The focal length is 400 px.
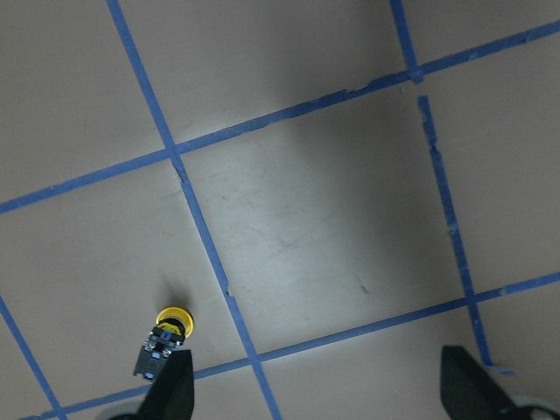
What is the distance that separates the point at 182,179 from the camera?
37.4cm

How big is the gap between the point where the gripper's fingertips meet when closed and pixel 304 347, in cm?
26.4

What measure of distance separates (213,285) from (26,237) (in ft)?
0.613

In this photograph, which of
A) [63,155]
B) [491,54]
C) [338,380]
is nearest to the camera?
[491,54]

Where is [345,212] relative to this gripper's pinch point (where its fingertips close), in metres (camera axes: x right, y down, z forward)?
(0.045, -0.056, 0.217)

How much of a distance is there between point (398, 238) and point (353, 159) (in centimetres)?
8.7

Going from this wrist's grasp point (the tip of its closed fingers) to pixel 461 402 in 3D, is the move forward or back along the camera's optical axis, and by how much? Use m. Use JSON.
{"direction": "back", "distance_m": 0.032}

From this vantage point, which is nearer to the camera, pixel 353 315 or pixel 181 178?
pixel 181 178

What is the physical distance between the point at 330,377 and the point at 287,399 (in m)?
0.052

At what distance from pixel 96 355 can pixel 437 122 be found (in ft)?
1.331

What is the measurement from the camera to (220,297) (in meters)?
0.401

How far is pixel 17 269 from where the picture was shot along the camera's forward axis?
0.399 m

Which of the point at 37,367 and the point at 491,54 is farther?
the point at 37,367

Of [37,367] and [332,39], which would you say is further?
[37,367]

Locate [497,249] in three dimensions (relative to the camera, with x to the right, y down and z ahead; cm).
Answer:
(20.1, 3.8, 38.1)

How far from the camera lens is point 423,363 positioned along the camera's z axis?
1.348 ft

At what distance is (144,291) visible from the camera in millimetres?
401

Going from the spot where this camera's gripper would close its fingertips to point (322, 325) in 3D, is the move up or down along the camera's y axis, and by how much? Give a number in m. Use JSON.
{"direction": "down", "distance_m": 0.058}

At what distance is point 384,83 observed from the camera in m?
0.350

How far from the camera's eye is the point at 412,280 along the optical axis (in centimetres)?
39.1

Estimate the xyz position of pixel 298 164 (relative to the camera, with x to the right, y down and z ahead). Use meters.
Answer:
(0.014, -0.041, 0.368)

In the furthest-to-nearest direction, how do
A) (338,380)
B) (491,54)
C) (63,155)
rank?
(338,380) > (63,155) > (491,54)

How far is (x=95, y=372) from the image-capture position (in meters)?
0.423

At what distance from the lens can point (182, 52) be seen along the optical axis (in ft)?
1.145

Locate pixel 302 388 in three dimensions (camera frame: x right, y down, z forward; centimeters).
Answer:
(1.9, 18.6, 42.1)

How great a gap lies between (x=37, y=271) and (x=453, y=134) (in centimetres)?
41.7

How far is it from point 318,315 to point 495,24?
30.4 cm
